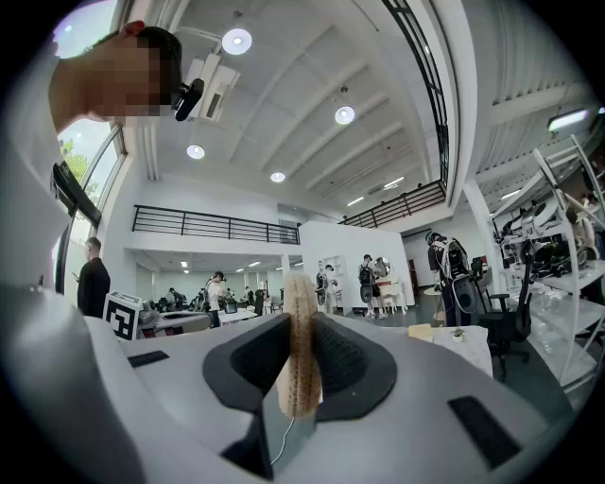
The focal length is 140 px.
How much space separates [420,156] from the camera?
4.63 metres

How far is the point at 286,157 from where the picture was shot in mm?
5475

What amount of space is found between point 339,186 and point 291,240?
4099mm

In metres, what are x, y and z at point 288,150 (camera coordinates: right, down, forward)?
(-0.612, -3.779, 5.175)

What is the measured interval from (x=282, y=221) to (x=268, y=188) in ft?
6.39

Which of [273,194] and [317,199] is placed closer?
[273,194]

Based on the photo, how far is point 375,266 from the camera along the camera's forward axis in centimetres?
383.3

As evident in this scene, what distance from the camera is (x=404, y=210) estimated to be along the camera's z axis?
4.51 metres

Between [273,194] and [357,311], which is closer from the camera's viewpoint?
[357,311]

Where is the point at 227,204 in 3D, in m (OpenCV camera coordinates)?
(-2.818, -1.444, 4.794)

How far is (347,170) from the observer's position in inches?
251.64

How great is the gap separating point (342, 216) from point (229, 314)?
8.55m

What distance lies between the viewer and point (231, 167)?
5115mm

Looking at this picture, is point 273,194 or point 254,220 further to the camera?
point 273,194

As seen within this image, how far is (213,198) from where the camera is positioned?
4505mm

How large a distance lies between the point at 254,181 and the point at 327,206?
4.51 meters

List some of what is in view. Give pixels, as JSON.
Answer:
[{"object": "lid", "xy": [301, 345]}]

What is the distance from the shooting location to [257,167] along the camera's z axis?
5.67 metres
